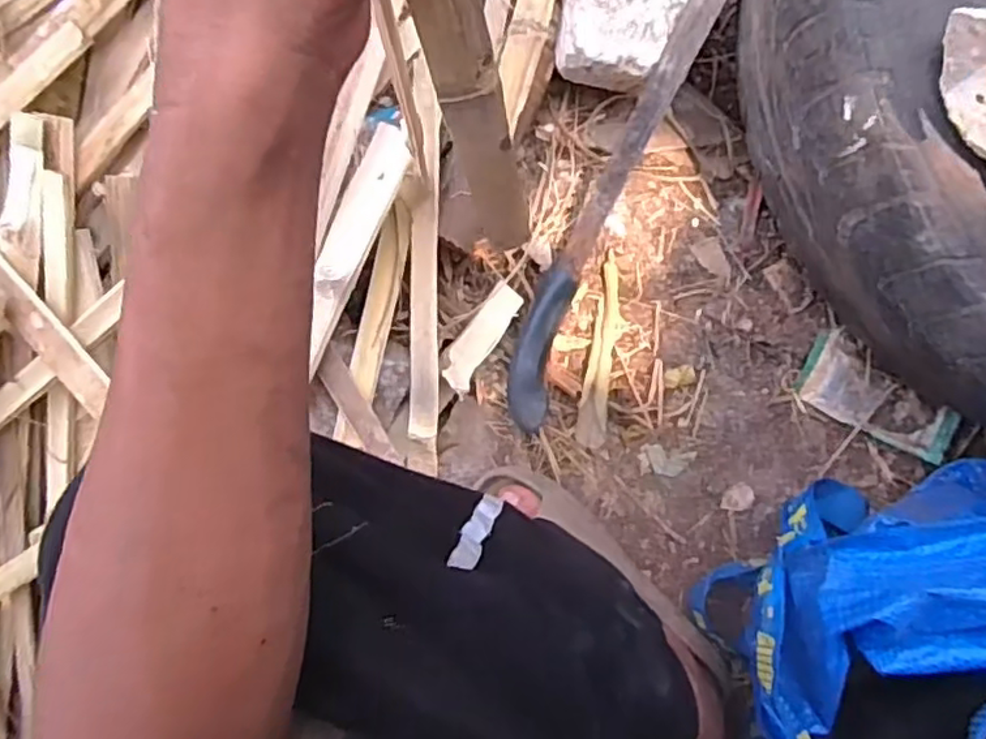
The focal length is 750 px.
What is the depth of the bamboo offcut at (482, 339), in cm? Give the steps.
Opposite edges: (511, 287), (448, 386)
Actual size ≈ 9.7 cm
Apparent size = √((511 - 448)² + (386 - 287)²) = 117 px
Depth = focal length × actual size / apparent size = 750 × 9.7 / 117 = 62.2 cm
